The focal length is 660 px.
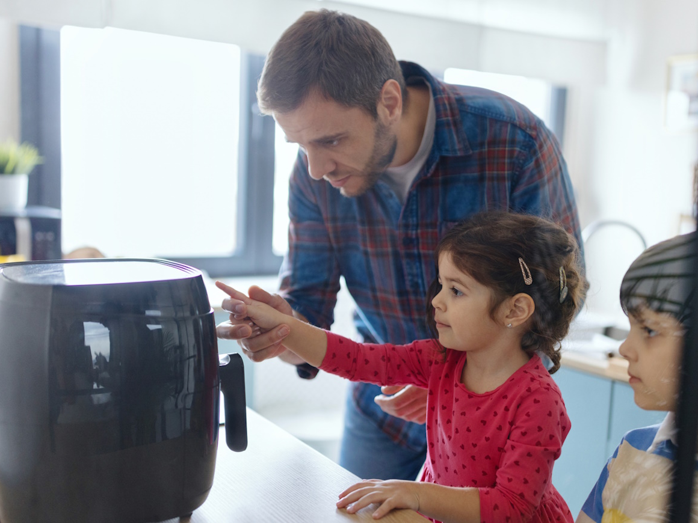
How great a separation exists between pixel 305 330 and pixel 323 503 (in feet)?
1.12

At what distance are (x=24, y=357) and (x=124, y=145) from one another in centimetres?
184

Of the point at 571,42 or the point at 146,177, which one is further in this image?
the point at 146,177

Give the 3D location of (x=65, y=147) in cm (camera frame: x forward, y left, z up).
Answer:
(212, 90, 36)

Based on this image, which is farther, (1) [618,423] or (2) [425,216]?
(2) [425,216]

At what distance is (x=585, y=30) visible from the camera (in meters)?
1.53

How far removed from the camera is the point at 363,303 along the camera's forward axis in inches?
48.7

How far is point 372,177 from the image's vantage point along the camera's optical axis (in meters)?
1.07

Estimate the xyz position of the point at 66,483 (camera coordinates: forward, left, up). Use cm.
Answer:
(51, 22, -17)

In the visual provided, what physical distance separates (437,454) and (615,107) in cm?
52

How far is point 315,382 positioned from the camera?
247cm

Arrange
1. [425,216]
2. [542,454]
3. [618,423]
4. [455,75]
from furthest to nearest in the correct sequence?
[455,75], [425,216], [618,423], [542,454]

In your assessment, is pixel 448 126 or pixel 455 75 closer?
pixel 448 126

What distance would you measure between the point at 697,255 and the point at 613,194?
63 centimetres

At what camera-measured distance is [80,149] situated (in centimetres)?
215

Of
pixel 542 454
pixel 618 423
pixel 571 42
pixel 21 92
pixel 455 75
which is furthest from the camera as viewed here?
pixel 455 75

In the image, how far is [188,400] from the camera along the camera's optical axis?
557 mm

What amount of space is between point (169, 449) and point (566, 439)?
20.5 inches

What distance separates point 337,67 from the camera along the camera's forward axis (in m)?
0.97

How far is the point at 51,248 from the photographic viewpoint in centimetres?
170

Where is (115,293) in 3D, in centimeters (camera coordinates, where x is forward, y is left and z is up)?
(51, 18, -2)

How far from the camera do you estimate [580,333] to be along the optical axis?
3.78ft

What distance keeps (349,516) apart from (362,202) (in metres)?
0.67
